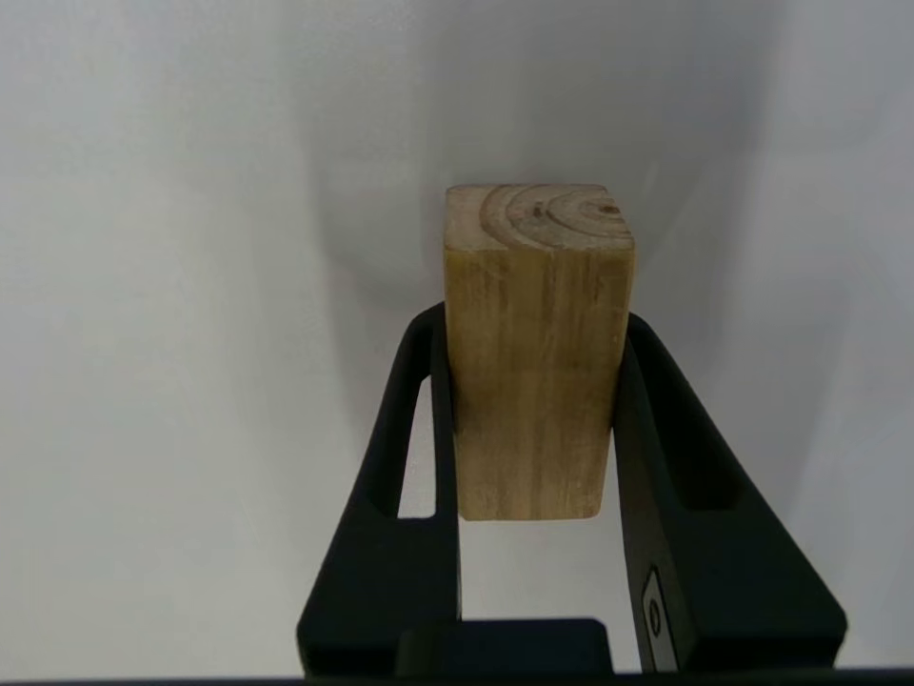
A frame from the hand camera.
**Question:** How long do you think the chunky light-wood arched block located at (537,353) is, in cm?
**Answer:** Estimated 6.4 cm.

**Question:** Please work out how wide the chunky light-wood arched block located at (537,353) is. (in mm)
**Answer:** Roughly 29 mm.

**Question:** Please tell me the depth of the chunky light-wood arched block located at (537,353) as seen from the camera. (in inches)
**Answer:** About 4.0 in.

